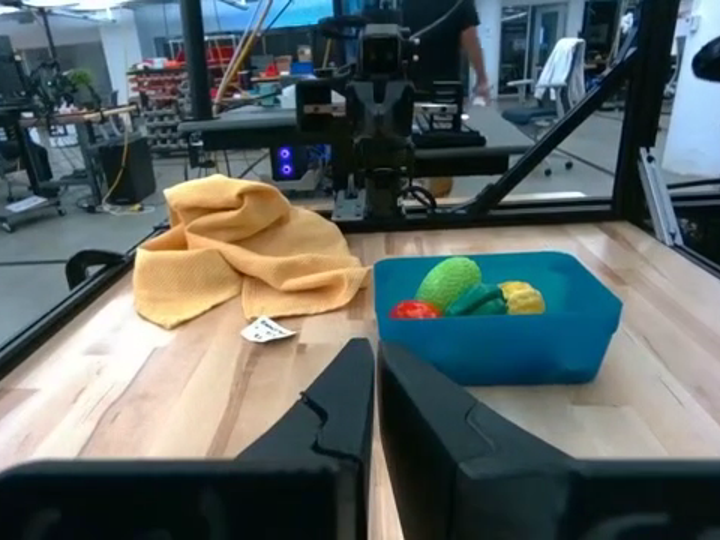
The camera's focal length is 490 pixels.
Camera distance of point 143,348? In centimetres, please. Answer: 49.4
Say whether point 123,44 sits closer to the lens than point 476,329 does. Answer yes or no. Answer: no
Hey, which is nearer the camera, point 98,165 or point 441,189? Answer: point 441,189
What's the camera's distance to point 569,75? In centimetres, please. Answer: 353.3
What's the straight distance from point 476,329 over to point 143,348? In centimetres, please. Answer: 33.8
I need the actual distance from point 569,75 to point 98,165, not the on-screen one. In centimetres, please. Answer: 364.4
From the camera, how far is point 635,257? In centimetres, please. Answer: 63.2
How long would a straight line from point 441,189 to point 635,257 be? In centimetres, please. Answer: 47.4
